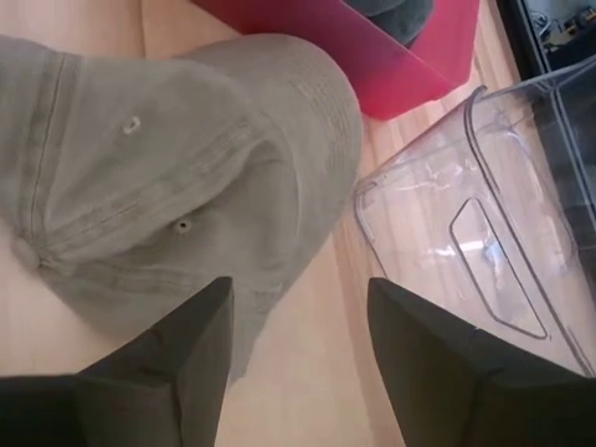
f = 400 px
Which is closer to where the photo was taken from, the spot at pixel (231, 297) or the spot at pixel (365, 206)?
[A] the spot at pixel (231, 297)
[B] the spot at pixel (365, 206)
[A] the spot at pixel (231, 297)
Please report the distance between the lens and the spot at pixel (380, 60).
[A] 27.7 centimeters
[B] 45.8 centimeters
[A] 27.7 centimeters
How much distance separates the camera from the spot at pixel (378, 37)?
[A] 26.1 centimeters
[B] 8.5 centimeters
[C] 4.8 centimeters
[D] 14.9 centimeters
[A] 26.1 centimeters
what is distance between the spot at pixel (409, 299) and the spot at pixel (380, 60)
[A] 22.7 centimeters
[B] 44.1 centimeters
[A] 22.7 centimeters
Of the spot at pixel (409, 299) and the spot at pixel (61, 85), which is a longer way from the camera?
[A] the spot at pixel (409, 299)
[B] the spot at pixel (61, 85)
[B] the spot at pixel (61, 85)
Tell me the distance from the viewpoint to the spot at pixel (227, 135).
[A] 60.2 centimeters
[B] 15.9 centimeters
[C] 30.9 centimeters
[B] 15.9 centimeters
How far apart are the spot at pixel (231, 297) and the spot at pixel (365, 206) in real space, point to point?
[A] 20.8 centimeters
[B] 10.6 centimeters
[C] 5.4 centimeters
[A] 20.8 centimeters
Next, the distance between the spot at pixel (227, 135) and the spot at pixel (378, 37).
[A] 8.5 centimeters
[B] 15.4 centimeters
[B] 15.4 centimeters
